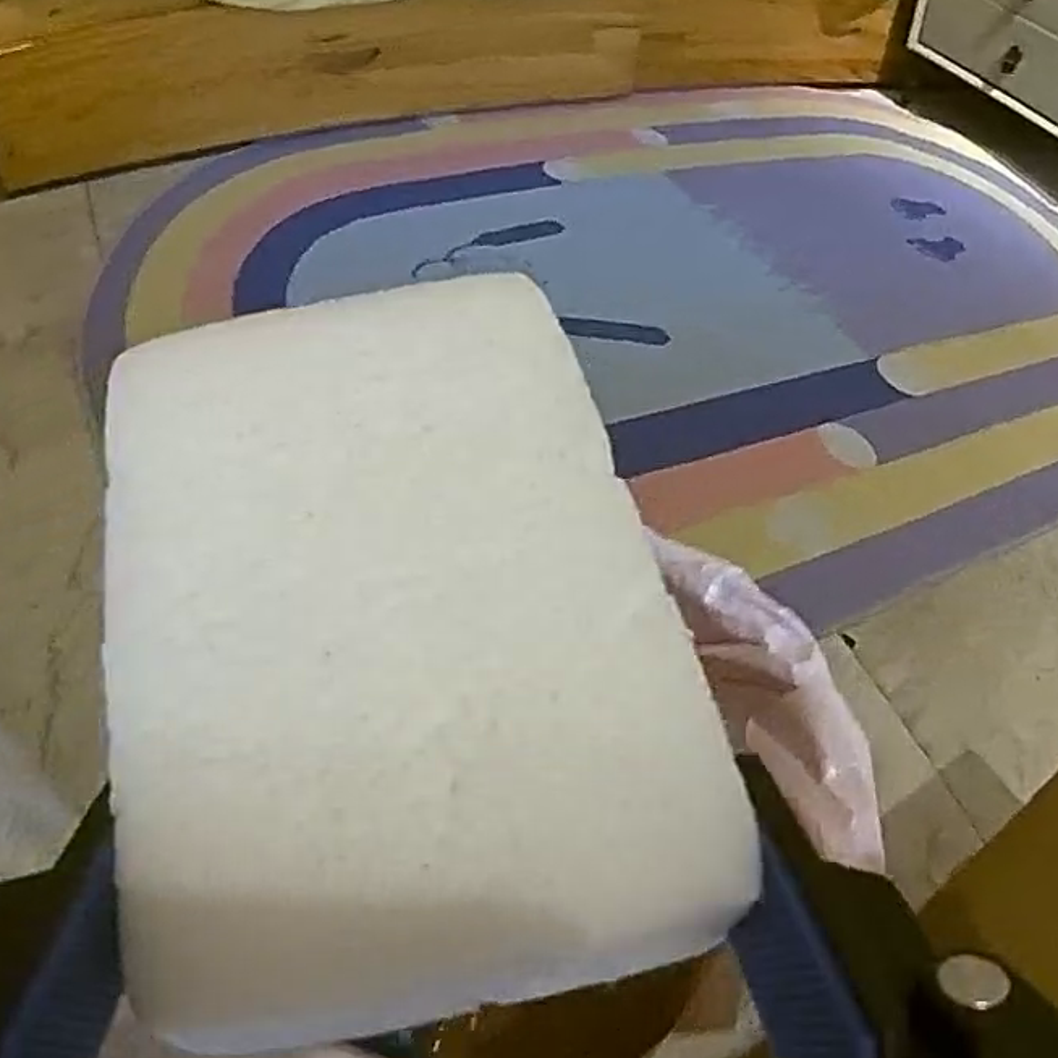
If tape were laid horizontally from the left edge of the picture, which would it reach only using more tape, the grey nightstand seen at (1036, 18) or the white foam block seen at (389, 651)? The grey nightstand.
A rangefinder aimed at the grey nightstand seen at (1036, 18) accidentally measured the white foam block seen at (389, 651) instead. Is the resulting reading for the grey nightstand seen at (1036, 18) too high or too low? Too low.
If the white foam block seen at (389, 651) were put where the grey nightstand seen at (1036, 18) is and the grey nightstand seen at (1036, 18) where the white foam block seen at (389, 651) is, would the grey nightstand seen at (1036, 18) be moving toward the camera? Yes.
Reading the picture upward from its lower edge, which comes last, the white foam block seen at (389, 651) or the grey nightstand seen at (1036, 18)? The grey nightstand.
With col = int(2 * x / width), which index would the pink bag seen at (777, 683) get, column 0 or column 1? Column 1.
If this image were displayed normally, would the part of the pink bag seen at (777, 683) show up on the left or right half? Right.
